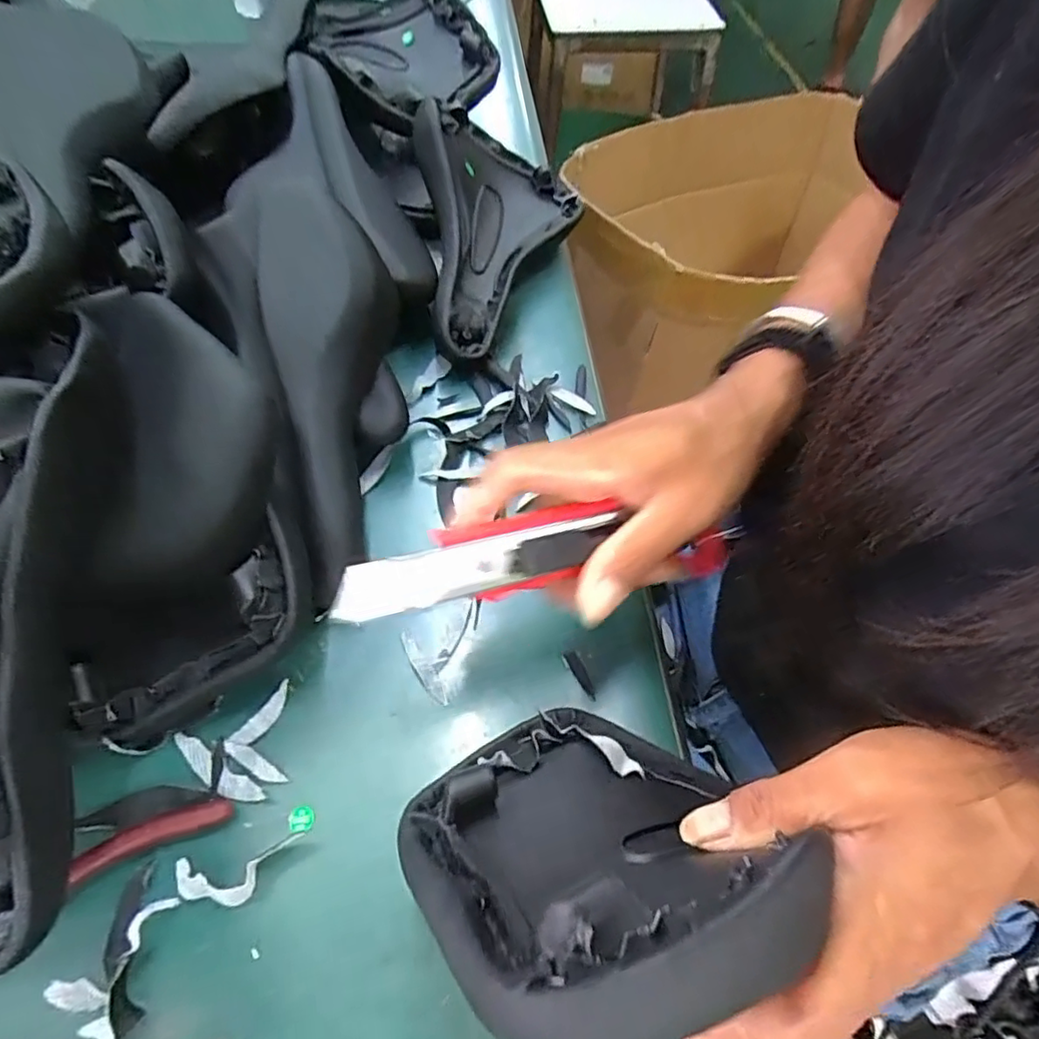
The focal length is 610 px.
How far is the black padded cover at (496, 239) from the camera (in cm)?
41.9
